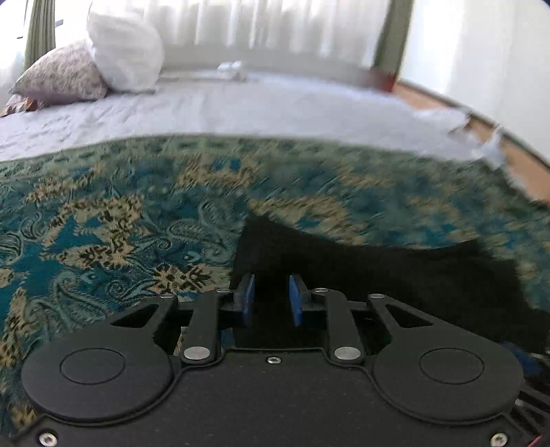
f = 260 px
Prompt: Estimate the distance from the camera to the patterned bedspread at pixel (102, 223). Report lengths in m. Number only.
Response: 0.229

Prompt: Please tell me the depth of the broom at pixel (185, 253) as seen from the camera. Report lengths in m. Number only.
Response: Not in frame

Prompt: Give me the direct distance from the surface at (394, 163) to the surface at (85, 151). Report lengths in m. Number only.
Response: 0.587

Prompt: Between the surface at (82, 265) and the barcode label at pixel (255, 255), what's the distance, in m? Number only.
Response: No barcode label in this image

